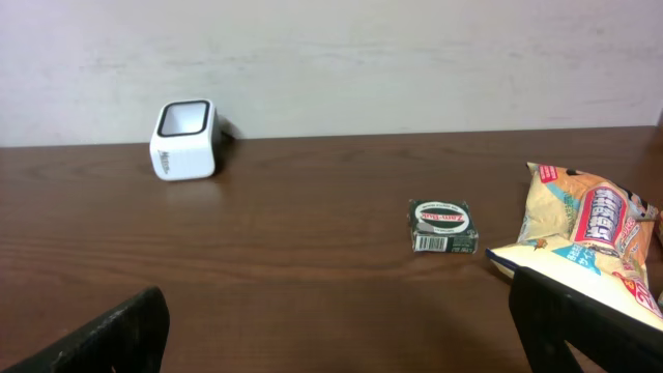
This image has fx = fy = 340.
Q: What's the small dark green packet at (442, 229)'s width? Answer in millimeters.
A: 64 mm
